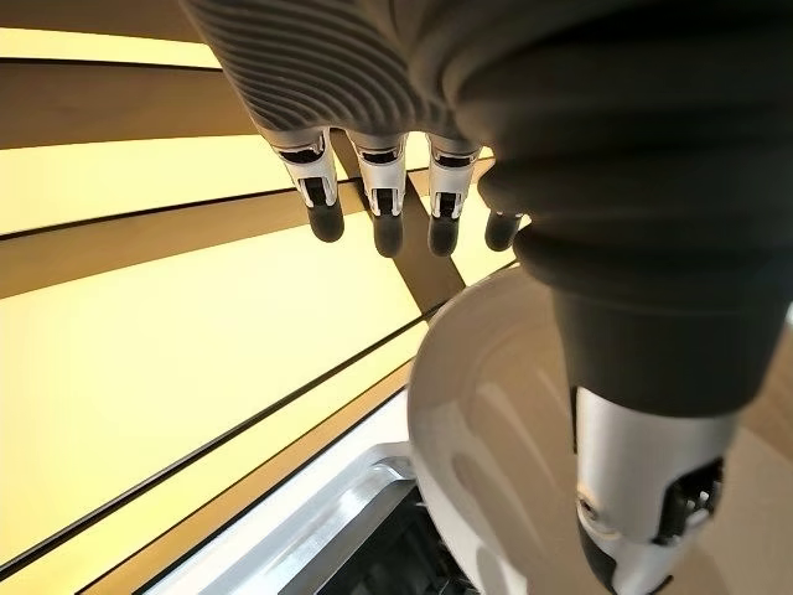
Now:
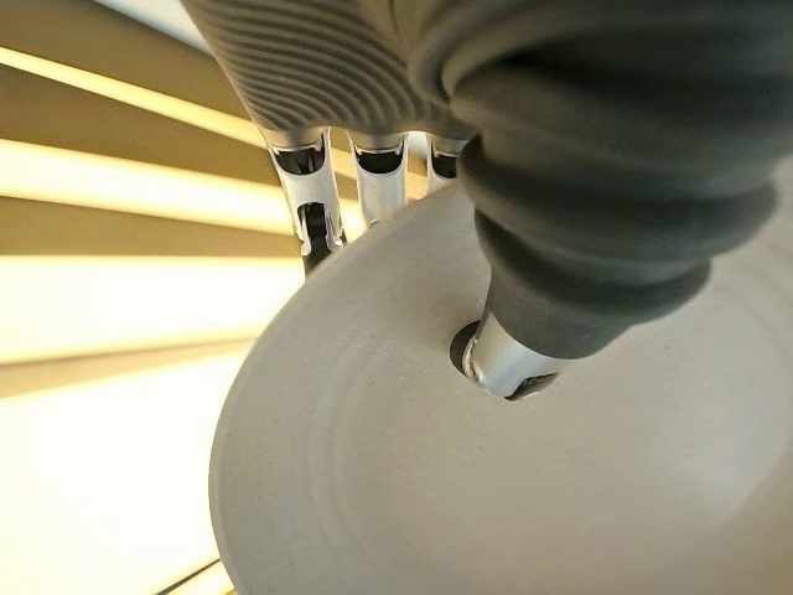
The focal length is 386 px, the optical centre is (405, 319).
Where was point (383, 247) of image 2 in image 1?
moved
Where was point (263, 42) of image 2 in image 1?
on the gripper
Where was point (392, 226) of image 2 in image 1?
moved
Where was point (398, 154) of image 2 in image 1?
on the gripper
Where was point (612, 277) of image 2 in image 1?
on the gripper
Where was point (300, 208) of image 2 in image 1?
moved
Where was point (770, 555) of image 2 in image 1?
out of view
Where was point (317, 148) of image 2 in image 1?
on the gripper
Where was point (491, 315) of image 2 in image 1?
on the gripper
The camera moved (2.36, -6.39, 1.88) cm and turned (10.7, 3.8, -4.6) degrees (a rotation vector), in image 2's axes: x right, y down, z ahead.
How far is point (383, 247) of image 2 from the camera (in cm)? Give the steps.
In image 1: it moved, so can't triangulate
Depth by eye ≈ 9.5 cm
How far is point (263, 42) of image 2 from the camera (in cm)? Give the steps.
In image 1: it moves with the camera, so can't triangulate
Depth by eye ≈ 7.4 cm
